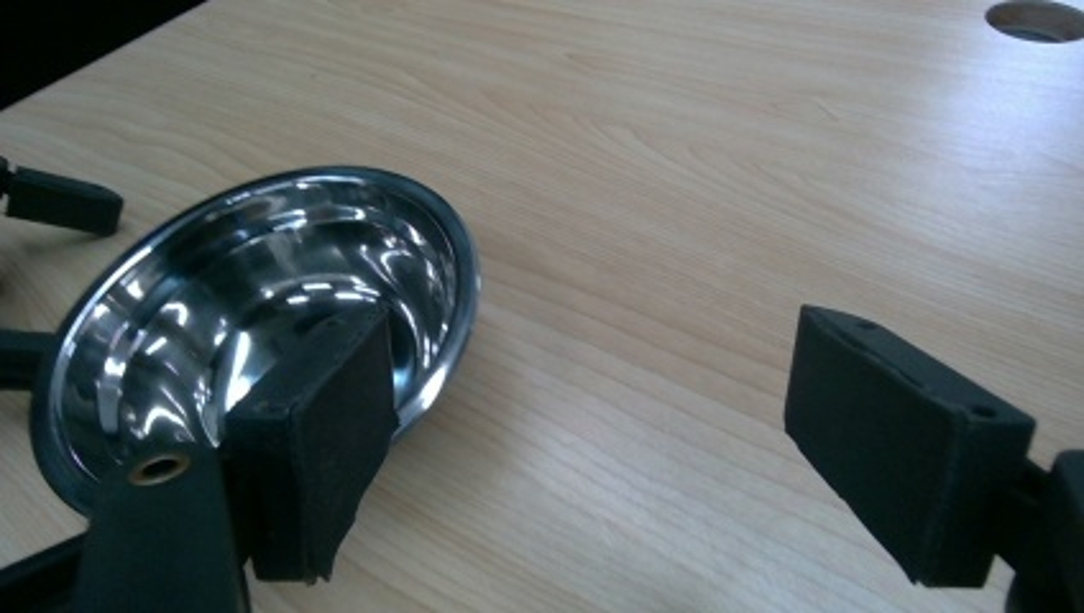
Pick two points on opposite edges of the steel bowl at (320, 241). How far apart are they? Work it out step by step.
Actual size ≈ 13.5 cm
Edges: (38, 378), (477, 271)
Size in the image = √((477 − 38)² + (378 − 271)²) = 452 px
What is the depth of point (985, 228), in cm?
22.1
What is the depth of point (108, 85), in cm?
38.4
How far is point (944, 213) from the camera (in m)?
0.229
